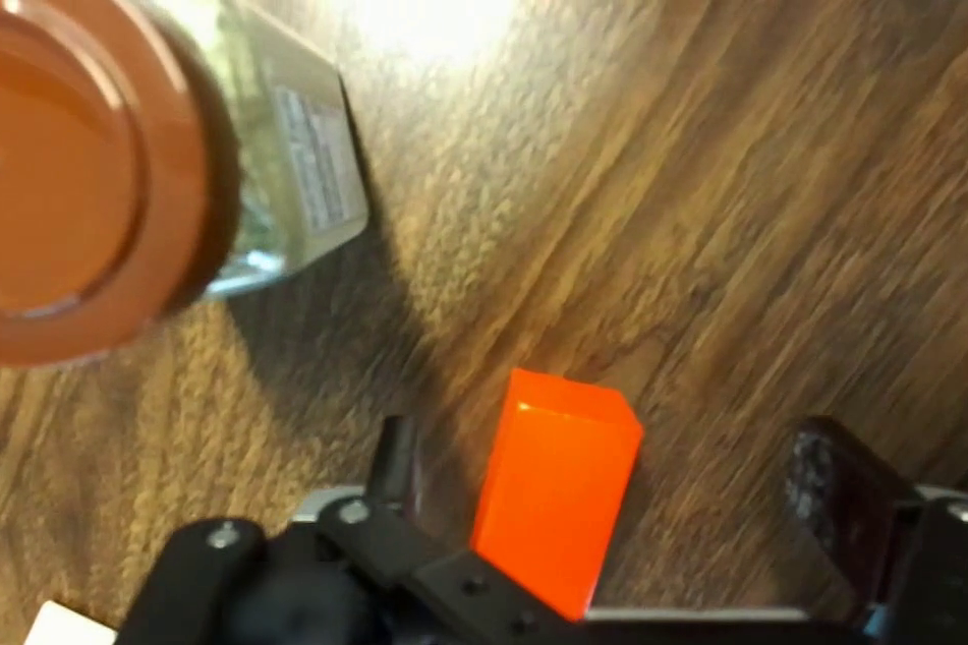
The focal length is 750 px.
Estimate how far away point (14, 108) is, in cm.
7.4
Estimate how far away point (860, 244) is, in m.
0.18
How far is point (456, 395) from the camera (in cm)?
19.4
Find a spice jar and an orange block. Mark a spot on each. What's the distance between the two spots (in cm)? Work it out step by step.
Spice jar: at (84, 166), depth ≈ 7.5 cm
Orange block: at (568, 438), depth ≈ 16.2 cm
Difference in the image plane ≈ 7.1 cm
Depth difference = 16.2 - 7.5 = 8.7 cm
Total distance = √(difference in the image plane² + depth difference²) = √(7.1² + 8.7²) = 11.2 cm
